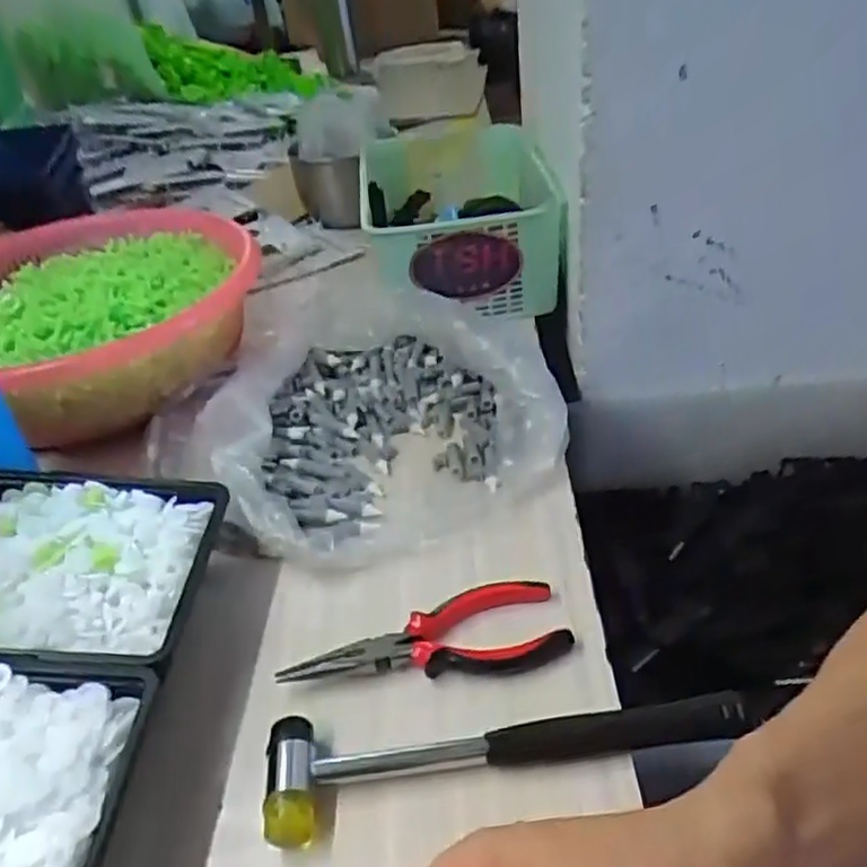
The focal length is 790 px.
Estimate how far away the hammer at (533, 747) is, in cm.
38.4
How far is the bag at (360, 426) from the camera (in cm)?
61.7
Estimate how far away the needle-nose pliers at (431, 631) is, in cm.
44.4
